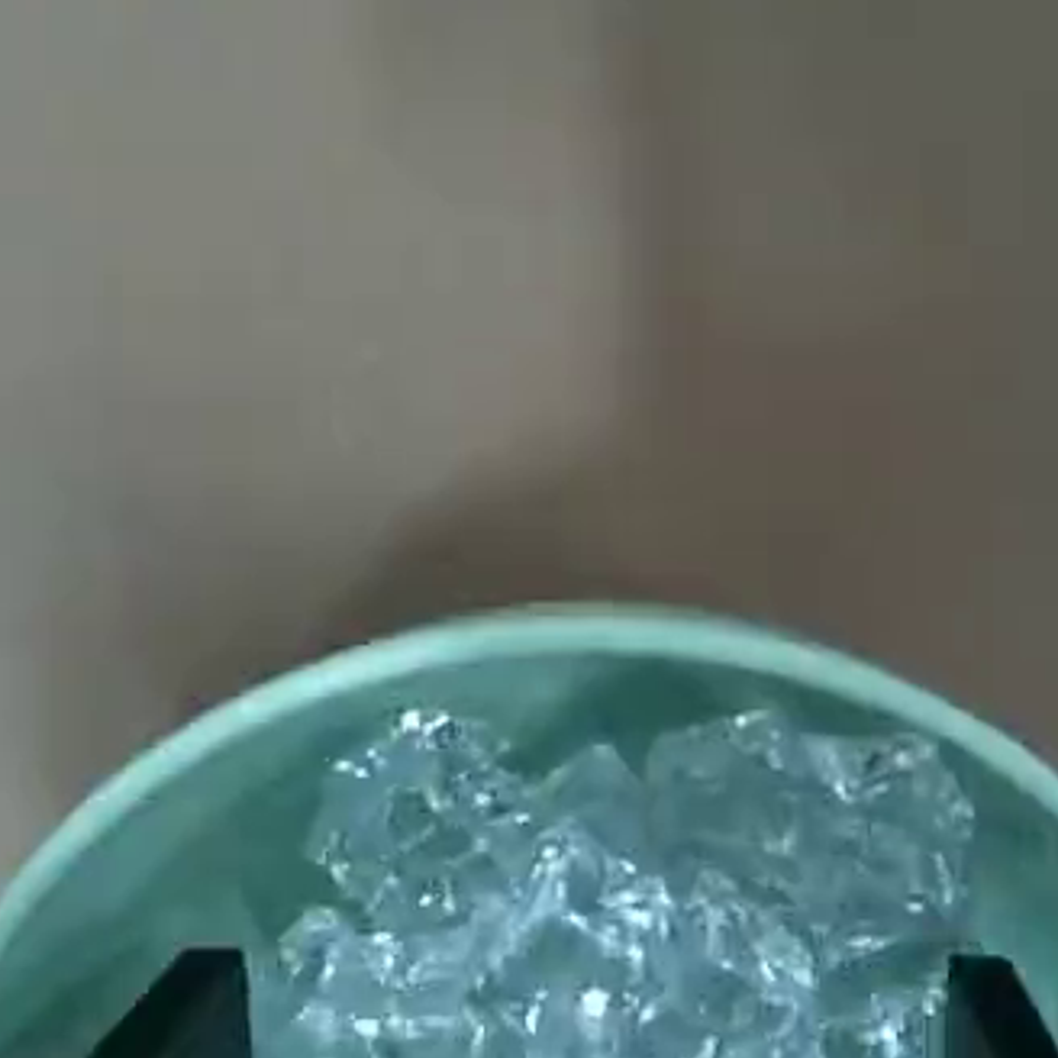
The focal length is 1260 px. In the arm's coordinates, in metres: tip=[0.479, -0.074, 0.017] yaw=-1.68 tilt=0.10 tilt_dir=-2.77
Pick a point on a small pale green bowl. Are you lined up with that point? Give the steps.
Small pale green bowl: pixel (201, 820)
Going straight down, the gripper lands at: (603, 978)
Offset right in the image ≈ -0.042 m
Offset up in the image ≈ 0.028 m
Image right, in the arm's axes = (cos(yaw), sin(yaw)) = (cos(-1.68), sin(-1.68)) = (-0.109, -0.994)
Image up, in the arm's axes = (-sin(yaw), cos(yaw)) = (0.994, -0.109)
Move = offset right × image right + offset up × image up = -0.042 × (-0.109, -0.994) + 0.028 × (0.994, -0.109) = (0.032, 0.039) m
New position = tip + move = (0.479, -0.074) + (0.032, 0.039) = (0.511, -0.035) m
Distance to move = √(0.032² + 0.039²) = 0.050 m
Lined up (within 0.02 m)? 0.050 ≥ 0.02, so no
